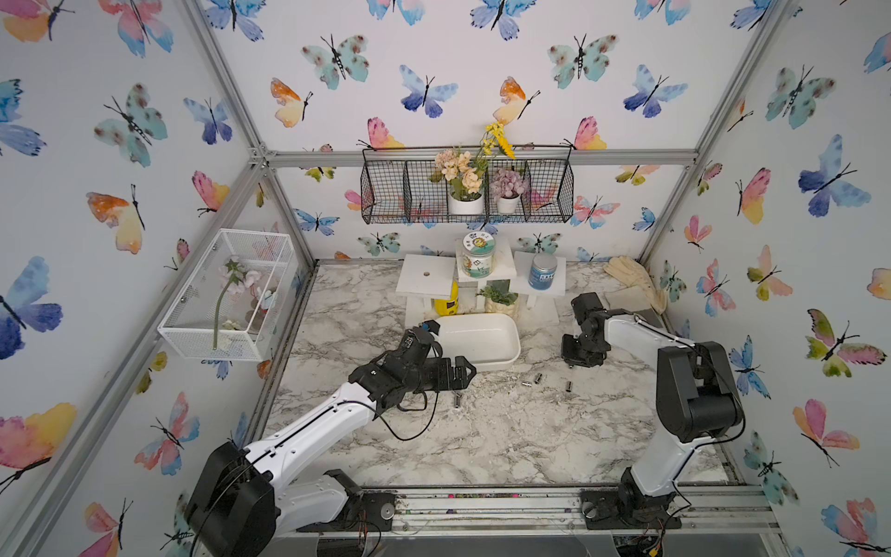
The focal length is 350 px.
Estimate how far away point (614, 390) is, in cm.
93.8
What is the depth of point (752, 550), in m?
0.729
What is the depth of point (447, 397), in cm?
92.2
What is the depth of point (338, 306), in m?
1.115
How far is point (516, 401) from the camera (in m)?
0.919
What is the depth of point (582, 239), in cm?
118.5
